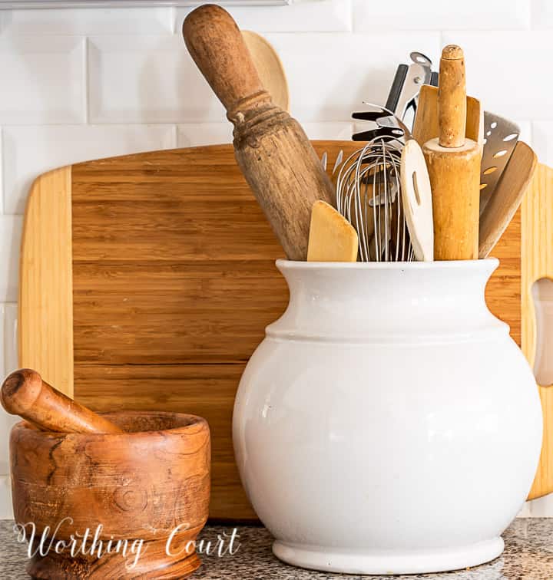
The depth of the mortar bowl is 35.9 inches.
From the lens, the white ceramic crock is about 36.4 inches away.
The distance between the lens and the wooden spoon @ (506, 198) is 39.9 inches.
The small wooden rolling pin @ (259, 130) lies at roughly 39.0 inches from the camera.
Compared with the spot at (441, 413), the spot at (140, 219) is farther from the lens by 7.9 inches.
